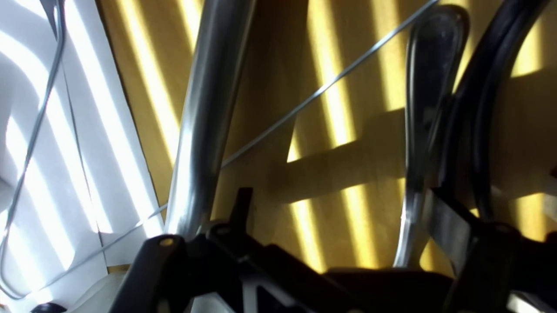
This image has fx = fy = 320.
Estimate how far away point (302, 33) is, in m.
0.147
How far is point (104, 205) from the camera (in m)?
0.179
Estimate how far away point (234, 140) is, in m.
0.163
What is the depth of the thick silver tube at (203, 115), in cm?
13.3
